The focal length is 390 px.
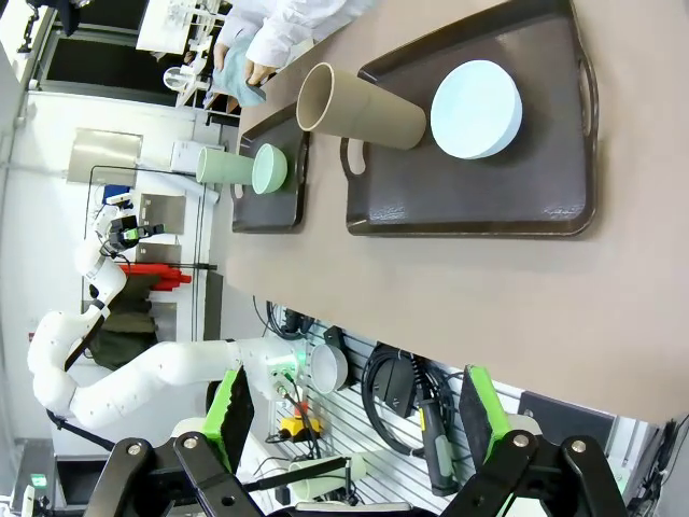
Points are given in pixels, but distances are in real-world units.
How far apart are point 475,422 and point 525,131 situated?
0.372 meters

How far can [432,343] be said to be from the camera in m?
0.499

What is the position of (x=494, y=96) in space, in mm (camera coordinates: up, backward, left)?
(175, -359, -153)

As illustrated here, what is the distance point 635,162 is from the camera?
28.9cm

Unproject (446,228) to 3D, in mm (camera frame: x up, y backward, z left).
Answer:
(45, -466, -122)

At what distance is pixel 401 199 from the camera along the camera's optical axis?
552mm

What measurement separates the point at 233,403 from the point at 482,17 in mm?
502

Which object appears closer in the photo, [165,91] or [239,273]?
[239,273]

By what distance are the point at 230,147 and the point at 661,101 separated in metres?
4.209

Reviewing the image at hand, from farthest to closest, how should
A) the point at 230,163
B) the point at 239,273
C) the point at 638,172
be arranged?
the point at 239,273
the point at 230,163
the point at 638,172

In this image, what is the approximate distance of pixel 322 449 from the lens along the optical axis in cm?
97.0

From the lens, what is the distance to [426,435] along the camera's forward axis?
0.618 metres

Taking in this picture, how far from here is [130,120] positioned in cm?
356.7

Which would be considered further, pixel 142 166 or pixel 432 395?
pixel 142 166

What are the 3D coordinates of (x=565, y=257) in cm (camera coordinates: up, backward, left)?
(0.8, -35.4, -22.2)

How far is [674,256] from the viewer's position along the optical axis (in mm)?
259

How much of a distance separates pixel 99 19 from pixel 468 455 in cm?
491.6

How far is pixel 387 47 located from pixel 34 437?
4975 mm

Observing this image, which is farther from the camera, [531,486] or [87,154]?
[87,154]

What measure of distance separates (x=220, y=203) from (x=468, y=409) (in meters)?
4.316

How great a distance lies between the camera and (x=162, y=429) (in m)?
3.877

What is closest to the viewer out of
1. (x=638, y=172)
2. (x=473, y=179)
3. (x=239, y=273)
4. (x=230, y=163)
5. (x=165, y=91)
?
(x=638, y=172)

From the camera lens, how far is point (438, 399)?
632 millimetres
